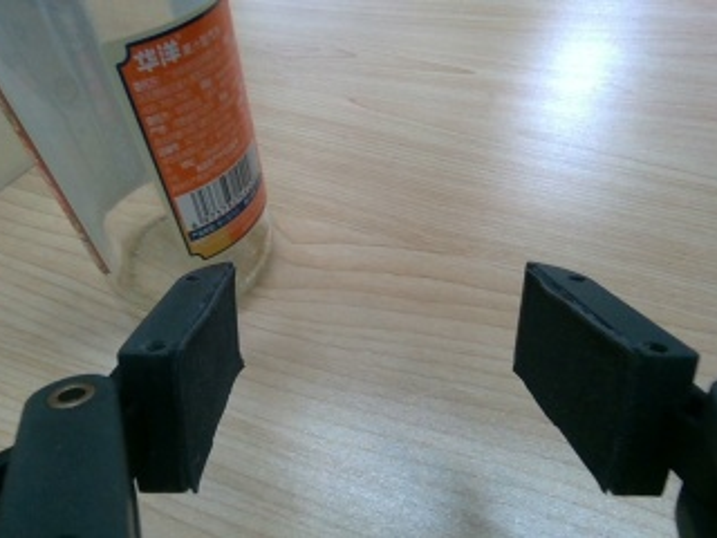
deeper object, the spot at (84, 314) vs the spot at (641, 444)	the spot at (84, 314)
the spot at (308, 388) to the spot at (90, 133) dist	9.2 centimeters
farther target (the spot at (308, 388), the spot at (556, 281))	the spot at (308, 388)
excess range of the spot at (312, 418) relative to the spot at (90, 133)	3.1 centimeters
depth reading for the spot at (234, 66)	12.5 centimeters
